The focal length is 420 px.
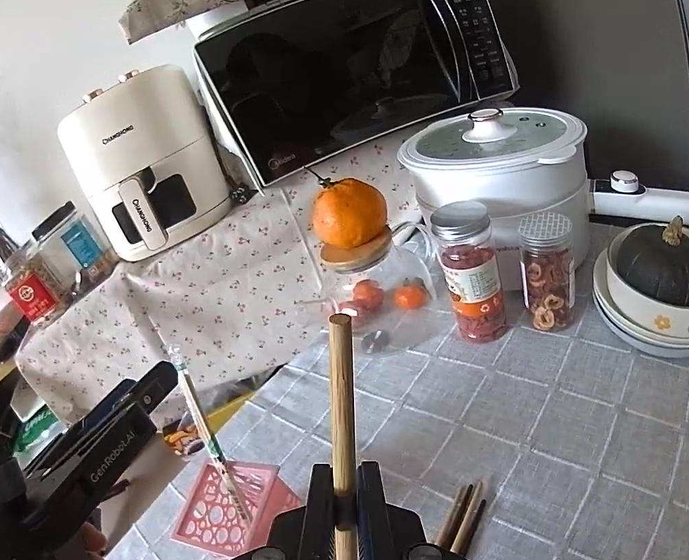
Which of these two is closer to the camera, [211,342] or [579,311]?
[579,311]

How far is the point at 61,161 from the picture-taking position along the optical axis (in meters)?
0.76

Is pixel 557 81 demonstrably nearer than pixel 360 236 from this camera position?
No

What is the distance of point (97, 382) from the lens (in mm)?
673

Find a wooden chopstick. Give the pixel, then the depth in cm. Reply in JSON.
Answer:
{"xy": [342, 435], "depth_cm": 11.4}

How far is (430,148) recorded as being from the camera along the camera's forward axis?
1.605 feet

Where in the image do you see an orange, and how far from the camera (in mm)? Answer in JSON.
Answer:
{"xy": [349, 211], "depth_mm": 422}

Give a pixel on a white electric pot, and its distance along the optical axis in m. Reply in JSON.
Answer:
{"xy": [503, 162], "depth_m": 0.388}

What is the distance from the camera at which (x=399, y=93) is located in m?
0.60

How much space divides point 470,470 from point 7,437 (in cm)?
104.5

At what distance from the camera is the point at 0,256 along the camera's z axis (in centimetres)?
69.9

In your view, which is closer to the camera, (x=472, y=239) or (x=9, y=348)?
(x=472, y=239)

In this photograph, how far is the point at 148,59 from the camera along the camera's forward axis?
73.9cm

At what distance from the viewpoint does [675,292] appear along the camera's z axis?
0.29 meters

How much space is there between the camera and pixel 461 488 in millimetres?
309

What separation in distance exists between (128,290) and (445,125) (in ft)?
1.81

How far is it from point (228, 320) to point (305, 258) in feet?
0.56

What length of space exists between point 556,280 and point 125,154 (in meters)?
0.60

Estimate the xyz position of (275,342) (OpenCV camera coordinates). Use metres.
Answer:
(-0.120, 0.107, 0.717)

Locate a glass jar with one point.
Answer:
(380, 305)

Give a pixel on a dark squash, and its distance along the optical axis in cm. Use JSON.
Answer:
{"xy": [663, 268], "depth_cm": 30.3}

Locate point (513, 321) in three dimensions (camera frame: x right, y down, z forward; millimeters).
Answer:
(193, 42, 454)

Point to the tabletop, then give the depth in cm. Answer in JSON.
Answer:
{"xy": [584, 435], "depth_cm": 30.7}
